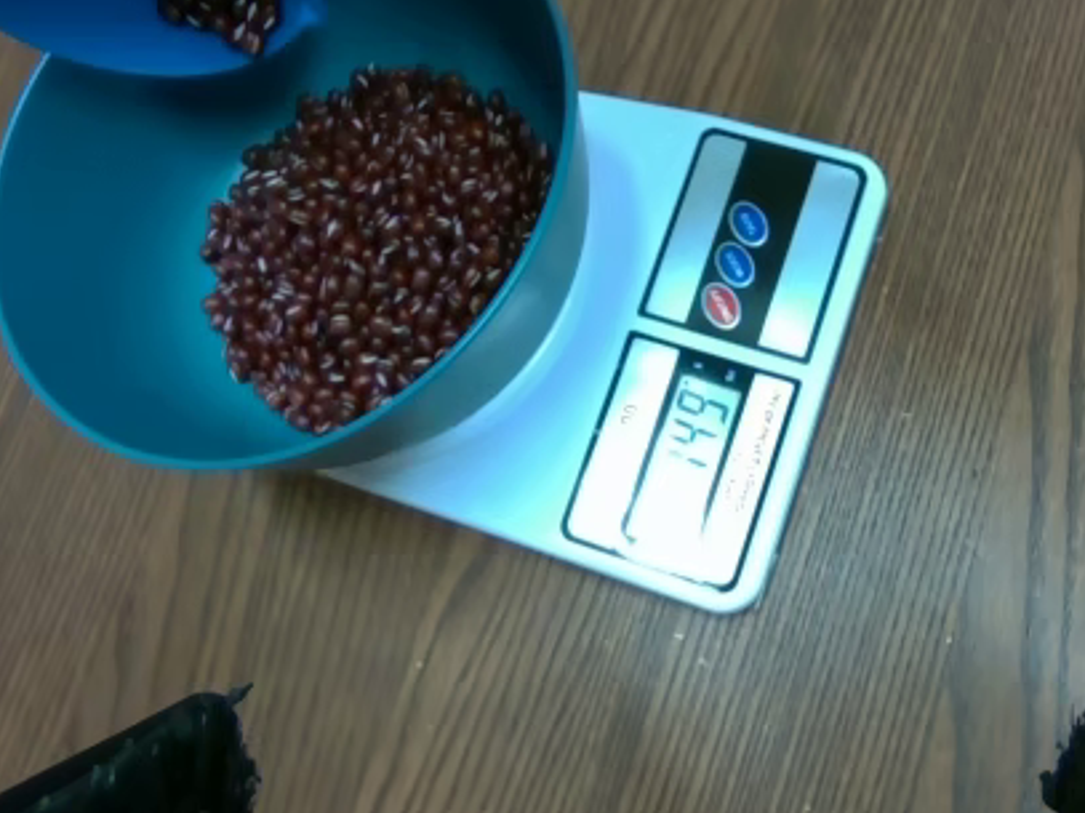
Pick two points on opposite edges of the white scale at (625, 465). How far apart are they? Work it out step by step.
Actual span ≈ 15.0 cm
Edges: (540, 551), (686, 113)
Span in the image = √((686 − 540)² + (551 − 113)²) = 462 px
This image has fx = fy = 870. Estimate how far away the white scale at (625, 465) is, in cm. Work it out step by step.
Distance = focal length × actual span ÷ span in the image = 870 × 15.0 ÷ 462 = 28.2 cm
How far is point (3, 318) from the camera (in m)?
0.219
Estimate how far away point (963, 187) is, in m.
0.284
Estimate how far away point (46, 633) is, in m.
0.319
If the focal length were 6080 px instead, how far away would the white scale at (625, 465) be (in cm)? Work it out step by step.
Distance = focal length × actual span ÷ span in the image = 6080 × 15.0 ÷ 462 = 197.4 cm
